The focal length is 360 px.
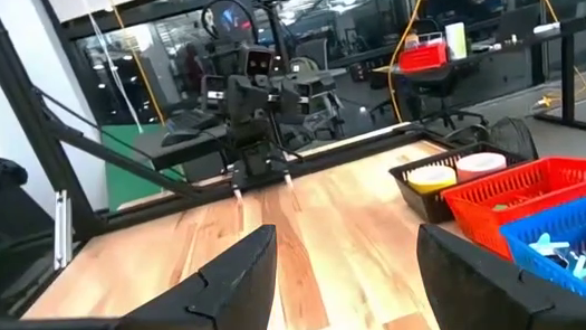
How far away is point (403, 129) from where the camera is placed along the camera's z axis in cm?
83.9

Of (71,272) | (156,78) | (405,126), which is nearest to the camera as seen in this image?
(71,272)

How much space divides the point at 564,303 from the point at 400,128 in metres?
0.83

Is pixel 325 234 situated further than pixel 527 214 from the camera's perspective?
Yes

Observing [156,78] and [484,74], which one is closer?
[156,78]

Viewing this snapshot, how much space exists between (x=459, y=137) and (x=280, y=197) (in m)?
0.36

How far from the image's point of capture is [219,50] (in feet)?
2.04

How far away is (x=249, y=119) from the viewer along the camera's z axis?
70.3cm

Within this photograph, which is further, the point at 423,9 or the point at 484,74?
the point at 484,74

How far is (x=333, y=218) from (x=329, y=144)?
38.9 centimetres

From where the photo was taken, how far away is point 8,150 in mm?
2803

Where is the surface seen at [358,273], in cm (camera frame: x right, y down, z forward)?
(7.5, 12.3, 40.3)

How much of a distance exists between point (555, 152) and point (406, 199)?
104.56 inches

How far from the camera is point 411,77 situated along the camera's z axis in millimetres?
2682

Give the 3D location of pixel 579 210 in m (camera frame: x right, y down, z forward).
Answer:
(0.267, 0.042, 0.315)

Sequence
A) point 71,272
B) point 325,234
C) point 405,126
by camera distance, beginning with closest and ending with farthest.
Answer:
point 325,234
point 71,272
point 405,126

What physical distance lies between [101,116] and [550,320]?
12.327ft

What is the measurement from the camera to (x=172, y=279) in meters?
0.50

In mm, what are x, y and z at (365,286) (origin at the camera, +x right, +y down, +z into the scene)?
(77, 129, 377)

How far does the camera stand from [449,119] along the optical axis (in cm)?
374.4

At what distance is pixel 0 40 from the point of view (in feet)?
2.09

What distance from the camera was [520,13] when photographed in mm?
2570

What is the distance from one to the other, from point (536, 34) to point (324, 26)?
79.95 inches
